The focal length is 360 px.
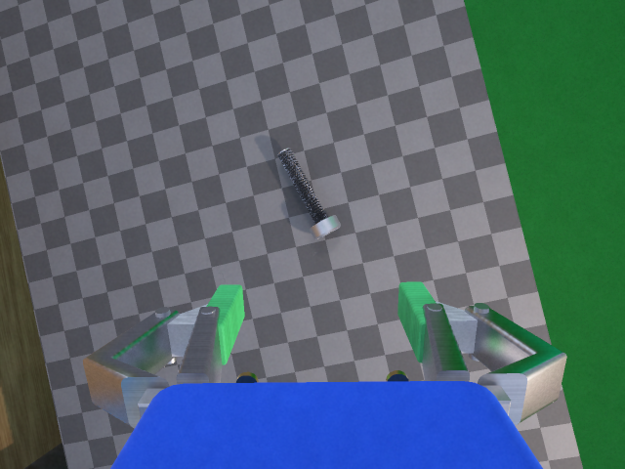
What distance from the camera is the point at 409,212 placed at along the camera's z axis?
36.5 cm

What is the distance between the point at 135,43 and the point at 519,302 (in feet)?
1.612

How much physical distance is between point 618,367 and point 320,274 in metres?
1.100

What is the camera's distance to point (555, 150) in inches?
40.29

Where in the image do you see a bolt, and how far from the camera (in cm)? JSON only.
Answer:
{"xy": [308, 196], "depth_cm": 35.8}

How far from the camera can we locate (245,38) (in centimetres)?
38.7

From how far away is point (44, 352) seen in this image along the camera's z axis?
0.423m

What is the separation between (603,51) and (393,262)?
110.7 cm

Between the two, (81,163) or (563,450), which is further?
(81,163)

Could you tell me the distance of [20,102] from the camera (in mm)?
425

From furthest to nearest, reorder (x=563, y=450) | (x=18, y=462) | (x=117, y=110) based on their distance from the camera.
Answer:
(x=18, y=462), (x=117, y=110), (x=563, y=450)

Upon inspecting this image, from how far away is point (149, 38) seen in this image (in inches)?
15.85

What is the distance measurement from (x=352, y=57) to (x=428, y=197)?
16.5cm

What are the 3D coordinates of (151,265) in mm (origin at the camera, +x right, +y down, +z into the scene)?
(-180, 34, 404)

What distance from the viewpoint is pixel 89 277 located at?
41.4cm

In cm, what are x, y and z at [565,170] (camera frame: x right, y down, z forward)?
(71.6, -18.1, 102.0)

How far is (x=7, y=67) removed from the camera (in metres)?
0.428

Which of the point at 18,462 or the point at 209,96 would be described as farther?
the point at 18,462
